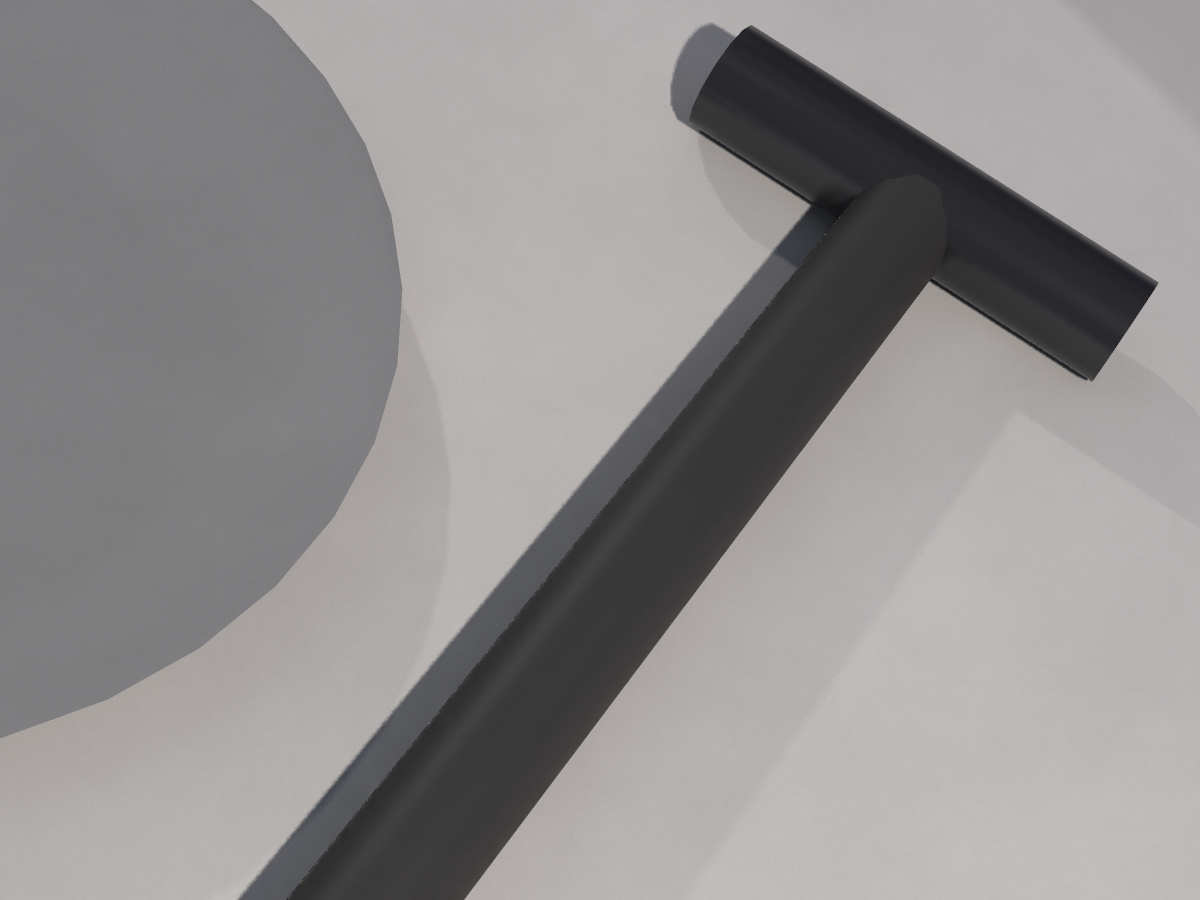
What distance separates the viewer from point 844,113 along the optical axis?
1.787 ft

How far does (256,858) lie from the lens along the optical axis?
0.440 metres

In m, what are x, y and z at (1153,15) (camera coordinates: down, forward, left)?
(-0.113, 0.629, -0.144)

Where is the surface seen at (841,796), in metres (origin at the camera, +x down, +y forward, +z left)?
(0.068, 0.476, -0.048)

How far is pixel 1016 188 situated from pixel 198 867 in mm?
265

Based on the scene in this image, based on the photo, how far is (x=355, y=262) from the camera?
0.499 m

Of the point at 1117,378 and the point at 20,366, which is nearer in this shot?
the point at 20,366

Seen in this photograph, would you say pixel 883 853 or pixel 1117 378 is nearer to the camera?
pixel 883 853

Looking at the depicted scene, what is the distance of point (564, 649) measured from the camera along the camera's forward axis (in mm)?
450

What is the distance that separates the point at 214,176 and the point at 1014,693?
0.200 m

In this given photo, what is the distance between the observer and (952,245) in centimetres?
54.0

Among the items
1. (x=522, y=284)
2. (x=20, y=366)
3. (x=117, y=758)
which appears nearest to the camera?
(x=117, y=758)

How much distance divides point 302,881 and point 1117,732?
0.584 feet

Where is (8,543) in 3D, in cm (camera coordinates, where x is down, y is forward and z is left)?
(1.8, 45.8, 11.2)

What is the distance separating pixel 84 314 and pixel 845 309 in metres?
0.159

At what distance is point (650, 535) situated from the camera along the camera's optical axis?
469mm

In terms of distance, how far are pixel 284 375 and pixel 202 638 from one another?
0.067m

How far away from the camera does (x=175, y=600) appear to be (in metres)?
0.446

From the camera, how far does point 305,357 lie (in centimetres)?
48.7

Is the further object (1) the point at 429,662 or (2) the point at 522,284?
(2) the point at 522,284

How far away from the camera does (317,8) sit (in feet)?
1.841

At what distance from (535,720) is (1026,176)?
217 mm

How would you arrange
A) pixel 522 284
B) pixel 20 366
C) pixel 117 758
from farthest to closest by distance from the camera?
pixel 522 284, pixel 20 366, pixel 117 758
